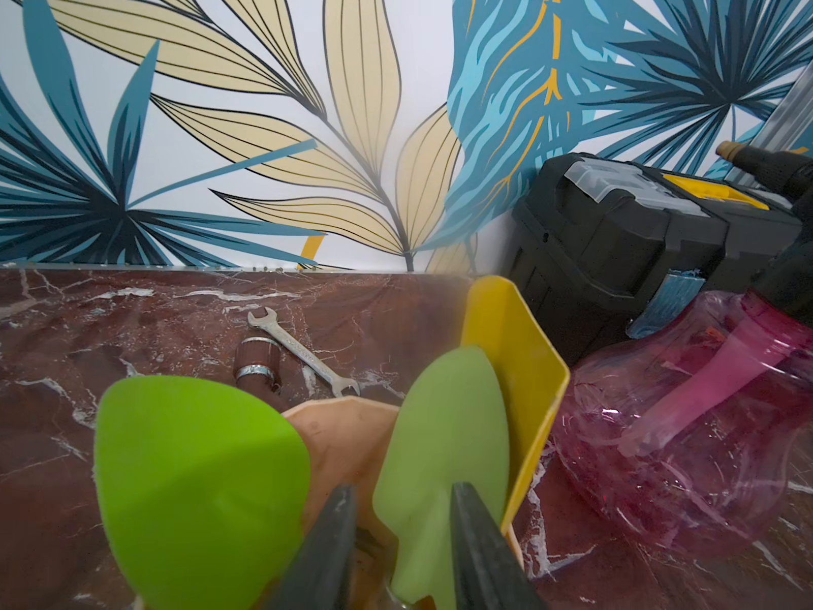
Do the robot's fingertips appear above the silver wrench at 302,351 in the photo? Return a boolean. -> false
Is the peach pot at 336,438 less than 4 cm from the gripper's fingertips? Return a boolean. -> false
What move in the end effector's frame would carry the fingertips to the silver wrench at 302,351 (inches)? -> left: 3.9, down: 4.2, forward: 8.8
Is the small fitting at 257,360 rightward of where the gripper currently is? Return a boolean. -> false
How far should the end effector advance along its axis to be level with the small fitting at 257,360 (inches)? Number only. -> 7.0
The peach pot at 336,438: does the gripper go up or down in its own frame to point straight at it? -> down
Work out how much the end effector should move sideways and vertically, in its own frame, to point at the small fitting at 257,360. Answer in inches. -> left: 4.8, down: 3.3
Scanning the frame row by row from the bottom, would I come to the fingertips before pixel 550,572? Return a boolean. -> false
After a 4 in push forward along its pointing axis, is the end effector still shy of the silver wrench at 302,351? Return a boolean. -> true
